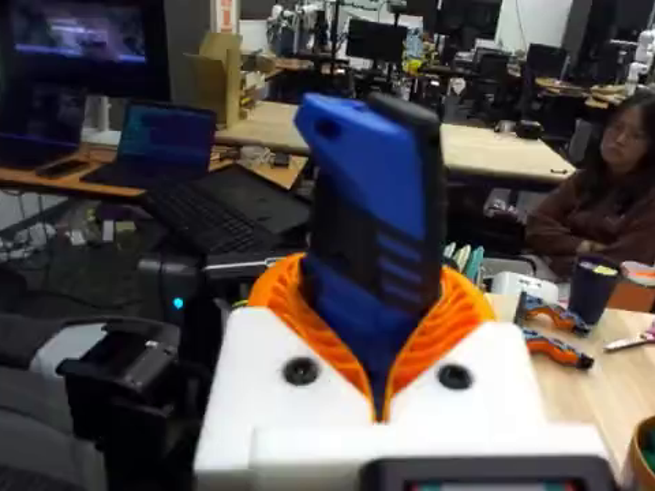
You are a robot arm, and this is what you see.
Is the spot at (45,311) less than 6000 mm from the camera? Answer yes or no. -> yes
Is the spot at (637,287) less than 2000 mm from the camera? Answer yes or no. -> yes
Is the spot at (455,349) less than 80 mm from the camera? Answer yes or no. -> no
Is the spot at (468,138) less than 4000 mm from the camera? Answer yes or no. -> yes
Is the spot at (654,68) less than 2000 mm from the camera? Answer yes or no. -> no
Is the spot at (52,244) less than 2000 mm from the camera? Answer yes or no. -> no
